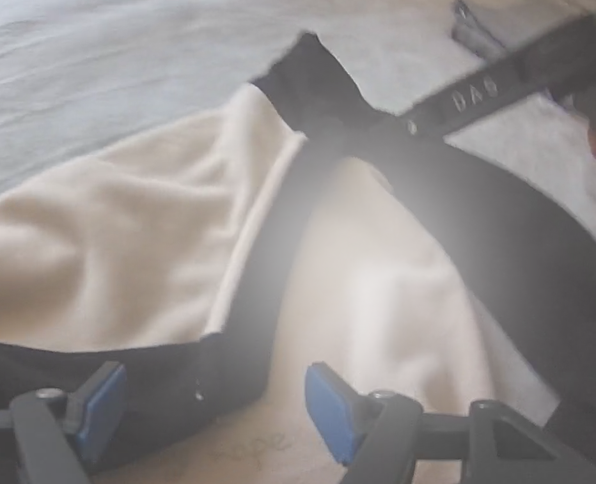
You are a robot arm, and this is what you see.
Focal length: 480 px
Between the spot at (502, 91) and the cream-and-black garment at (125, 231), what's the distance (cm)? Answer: 19.8
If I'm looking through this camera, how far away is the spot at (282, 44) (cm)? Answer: 39.2
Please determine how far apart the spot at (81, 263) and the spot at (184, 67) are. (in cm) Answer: 20.9
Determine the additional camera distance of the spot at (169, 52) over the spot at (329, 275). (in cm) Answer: 14.0
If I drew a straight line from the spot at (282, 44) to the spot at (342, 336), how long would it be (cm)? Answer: 28.7
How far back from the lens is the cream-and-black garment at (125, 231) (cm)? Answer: 20.7
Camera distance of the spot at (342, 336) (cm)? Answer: 20.0
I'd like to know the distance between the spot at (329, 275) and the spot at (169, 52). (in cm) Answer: 24.9
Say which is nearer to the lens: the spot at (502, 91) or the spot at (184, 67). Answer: spot at (502, 91)
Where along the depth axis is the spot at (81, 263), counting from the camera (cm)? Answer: 19.3
